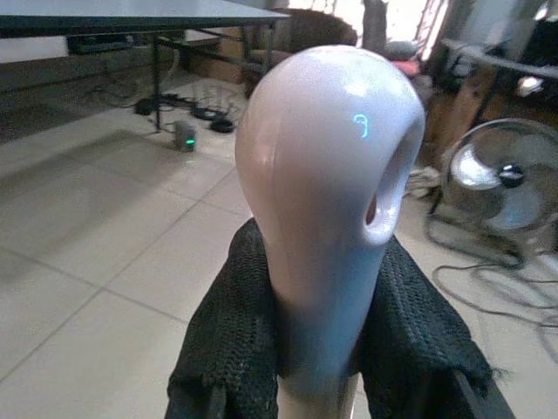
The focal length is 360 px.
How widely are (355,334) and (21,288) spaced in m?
1.037

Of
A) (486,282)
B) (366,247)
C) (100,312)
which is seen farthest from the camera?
(486,282)

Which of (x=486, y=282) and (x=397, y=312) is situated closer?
(x=397, y=312)

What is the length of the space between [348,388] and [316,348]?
0.022m

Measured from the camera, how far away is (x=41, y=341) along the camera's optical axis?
765 mm

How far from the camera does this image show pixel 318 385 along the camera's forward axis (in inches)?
2.91

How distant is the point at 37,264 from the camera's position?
91.8 centimetres

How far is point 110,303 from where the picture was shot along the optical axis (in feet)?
2.823

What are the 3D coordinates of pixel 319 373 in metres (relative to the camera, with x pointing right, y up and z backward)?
(0.007, -0.032, -0.071)

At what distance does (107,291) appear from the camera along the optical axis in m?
0.886

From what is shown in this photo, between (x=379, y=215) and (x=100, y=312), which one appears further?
(x=100, y=312)

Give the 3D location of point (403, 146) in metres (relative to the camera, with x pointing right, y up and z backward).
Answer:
(0.021, 0.011, -0.061)

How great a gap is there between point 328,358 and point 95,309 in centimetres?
92.4

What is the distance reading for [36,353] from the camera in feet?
2.446

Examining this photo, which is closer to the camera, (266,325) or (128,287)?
(266,325)

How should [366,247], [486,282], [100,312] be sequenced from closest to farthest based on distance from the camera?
[366,247] < [100,312] < [486,282]

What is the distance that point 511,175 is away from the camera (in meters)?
1.172

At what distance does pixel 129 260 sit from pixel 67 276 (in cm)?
15.1

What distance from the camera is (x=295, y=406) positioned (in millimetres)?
82

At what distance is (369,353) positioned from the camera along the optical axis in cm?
7.0

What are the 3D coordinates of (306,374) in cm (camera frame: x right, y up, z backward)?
(0.5, -3.3, -7.2)

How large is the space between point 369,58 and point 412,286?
43 millimetres
